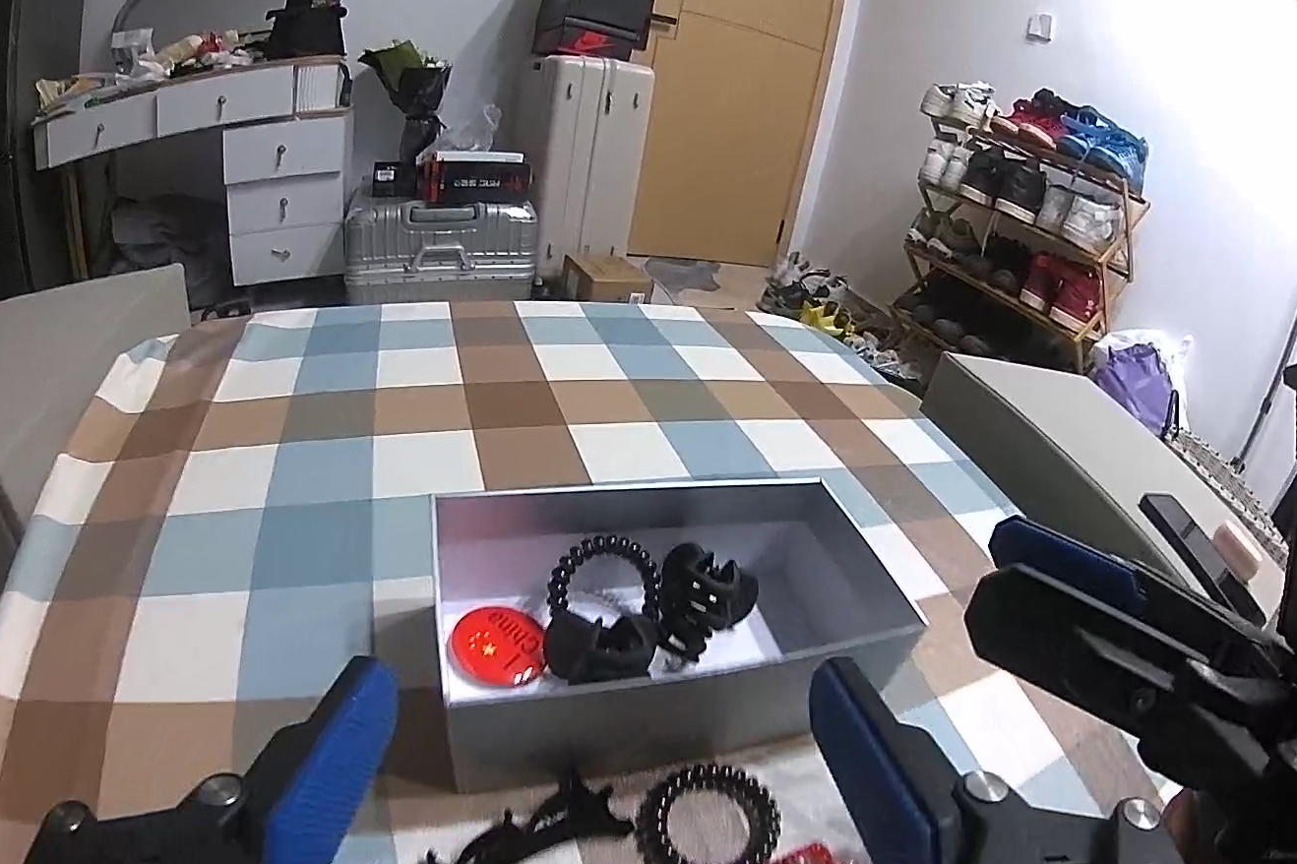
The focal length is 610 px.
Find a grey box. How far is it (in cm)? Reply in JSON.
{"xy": [828, 597], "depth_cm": 27.3}
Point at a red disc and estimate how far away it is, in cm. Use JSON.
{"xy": [494, 642], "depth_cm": 24.9}
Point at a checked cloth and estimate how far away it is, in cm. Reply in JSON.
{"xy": [232, 525], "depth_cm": 28.6}
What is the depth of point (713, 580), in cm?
24.0
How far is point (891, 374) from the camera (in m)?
1.505
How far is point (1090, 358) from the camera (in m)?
1.084
